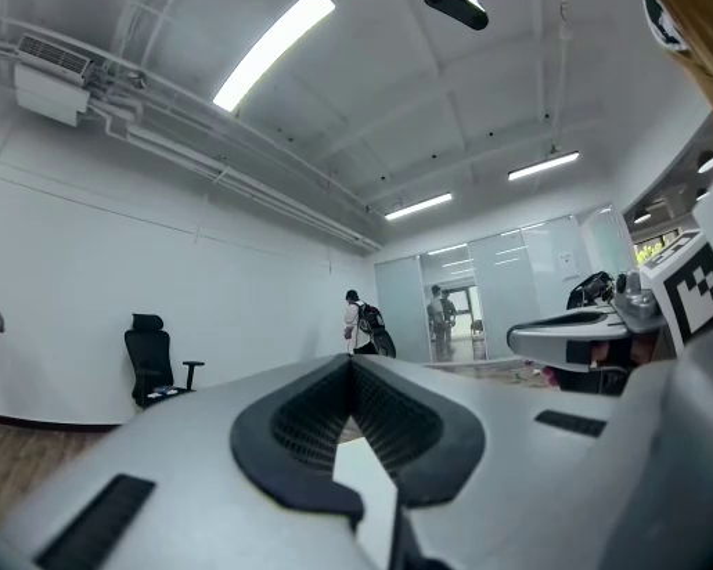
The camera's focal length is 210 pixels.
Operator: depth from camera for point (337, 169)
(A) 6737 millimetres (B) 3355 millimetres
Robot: (B)
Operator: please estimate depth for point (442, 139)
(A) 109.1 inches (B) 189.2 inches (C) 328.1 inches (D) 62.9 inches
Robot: (A)
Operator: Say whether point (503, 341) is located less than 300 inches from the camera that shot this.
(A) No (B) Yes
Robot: (B)
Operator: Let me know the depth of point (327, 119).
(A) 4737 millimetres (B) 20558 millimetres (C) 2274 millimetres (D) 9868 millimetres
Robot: (C)
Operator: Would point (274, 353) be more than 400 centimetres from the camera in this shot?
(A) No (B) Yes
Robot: (A)
